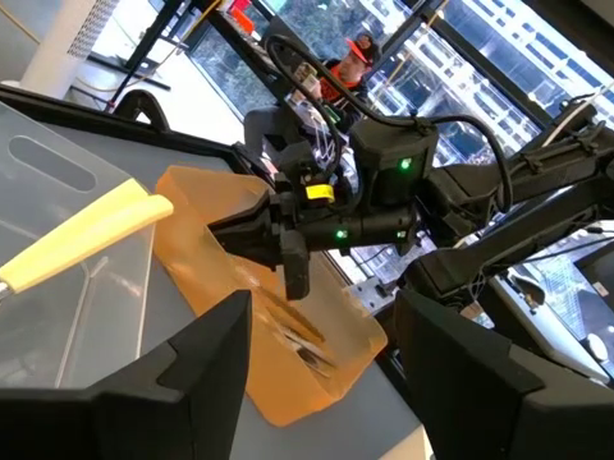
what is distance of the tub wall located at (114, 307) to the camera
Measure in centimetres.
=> 30.5 centimetres from the camera.
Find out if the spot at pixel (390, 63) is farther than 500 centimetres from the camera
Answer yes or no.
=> No
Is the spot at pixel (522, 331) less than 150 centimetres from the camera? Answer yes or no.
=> Yes
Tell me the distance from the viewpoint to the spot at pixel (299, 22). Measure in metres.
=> Its depth is about 3.492 metres.
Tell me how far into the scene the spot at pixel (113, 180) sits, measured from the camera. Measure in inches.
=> 11.3 inches.
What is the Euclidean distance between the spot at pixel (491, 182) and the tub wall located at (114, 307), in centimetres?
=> I'd say 36.4 centimetres.
